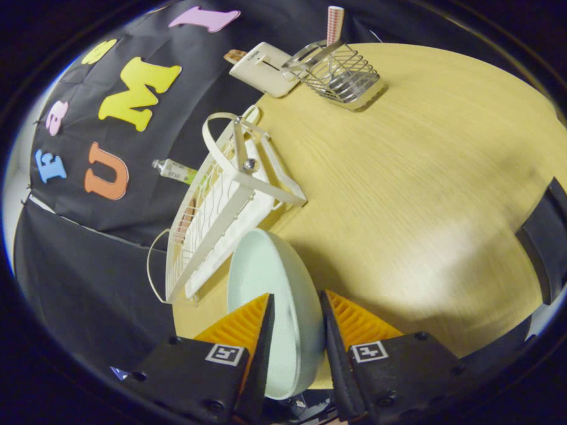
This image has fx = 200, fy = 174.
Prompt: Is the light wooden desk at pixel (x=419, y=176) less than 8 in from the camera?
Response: yes

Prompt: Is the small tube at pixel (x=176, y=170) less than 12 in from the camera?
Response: no

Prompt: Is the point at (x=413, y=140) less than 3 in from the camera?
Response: no

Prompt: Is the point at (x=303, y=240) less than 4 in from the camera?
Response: no

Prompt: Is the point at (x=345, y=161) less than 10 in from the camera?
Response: yes

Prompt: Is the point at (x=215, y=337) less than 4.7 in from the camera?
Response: yes

